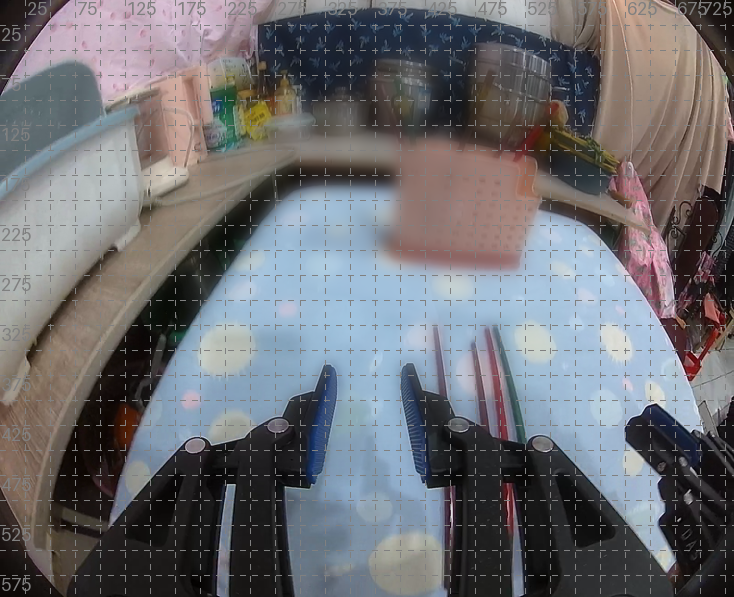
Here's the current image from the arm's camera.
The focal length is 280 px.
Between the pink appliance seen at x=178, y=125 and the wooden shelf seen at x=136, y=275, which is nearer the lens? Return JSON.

{"answer": "wooden shelf"}

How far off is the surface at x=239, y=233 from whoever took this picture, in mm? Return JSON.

{"answer_mm": 638}

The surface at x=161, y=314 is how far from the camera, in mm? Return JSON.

{"answer_mm": 467}

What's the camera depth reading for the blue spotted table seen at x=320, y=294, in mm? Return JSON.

{"answer_mm": 311}

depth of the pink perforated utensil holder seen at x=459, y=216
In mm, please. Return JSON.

{"answer_mm": 309}

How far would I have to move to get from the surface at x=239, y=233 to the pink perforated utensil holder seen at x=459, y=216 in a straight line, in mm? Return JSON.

{"answer_mm": 543}

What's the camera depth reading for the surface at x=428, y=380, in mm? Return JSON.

{"answer_mm": 235}

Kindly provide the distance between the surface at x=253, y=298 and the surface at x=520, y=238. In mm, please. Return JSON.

{"answer_mm": 341}

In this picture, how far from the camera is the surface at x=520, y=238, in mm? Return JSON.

{"answer_mm": 328}

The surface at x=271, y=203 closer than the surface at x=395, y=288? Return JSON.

{"answer": false}

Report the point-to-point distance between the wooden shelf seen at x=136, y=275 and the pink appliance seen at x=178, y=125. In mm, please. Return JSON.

{"answer_mm": 434}

